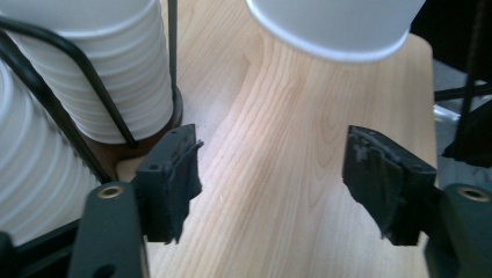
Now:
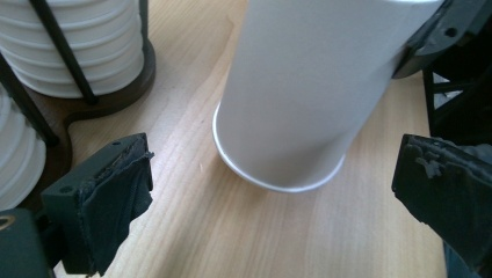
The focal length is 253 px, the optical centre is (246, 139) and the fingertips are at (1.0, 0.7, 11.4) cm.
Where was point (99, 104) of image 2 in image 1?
[139, 148]
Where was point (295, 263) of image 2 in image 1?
out of view
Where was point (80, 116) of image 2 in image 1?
[125, 157]
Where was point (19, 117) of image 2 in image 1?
[78, 160]
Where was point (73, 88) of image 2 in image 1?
[120, 137]
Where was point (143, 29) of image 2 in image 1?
[172, 83]
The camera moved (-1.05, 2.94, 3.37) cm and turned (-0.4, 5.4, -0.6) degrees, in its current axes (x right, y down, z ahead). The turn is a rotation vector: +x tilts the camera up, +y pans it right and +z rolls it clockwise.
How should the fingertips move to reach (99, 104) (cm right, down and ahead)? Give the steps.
In image 1: (139, 148)
Lens distortion: small
Without the rotation = (139, 148) rotated by (0.4, -5.4, 0.6) degrees = (110, 145)
Shift in y = 145 - 104 = 41 px
Pixels from centre = 145 - 139 = 6 px
Depth = (focal length × move down - pixels from centre × move ahead) / shift = (253 × 2.94 - 6 × 3.37) / 41 = (743.82 - 20.22) / 41 = 723.6 / 41 = 17.6 cm
Right of the camera = (x - centre x) × depth / focal length = (99 - 246) × 17.6 / 253 = -10.2 cm
Down from the camera = (y - centre y) × depth / focal length = (104 - 139) × 17.6 / 253 = -2.4 cm
Offset = (right, down, depth) - fingertips = (-10.2, -2.4, 17.6) - (1.0, 0.7, 11.4) = (-11.2, -3.1, 6.2) cm
Between the fingers? no
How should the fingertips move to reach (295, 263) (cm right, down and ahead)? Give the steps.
In image 1: out of view, so can't triangulate
Depth ≈ 16.8 cm
Right of the camera = (x - centre x) × depth / focal length = (295 - 246) × 16.8 / 253 = 3.3 cm
Down from the camera = (y - centre y) × depth / focal length = (263 - 139) × 16.8 / 253 = 8.2 cm
Offset = (right, down, depth) - fingertips = (3.3, 8.2, 16.8) - (1.0, 0.7, 11.4) = (2.3, 7.5, 5.4) cm
Between the fingers? no
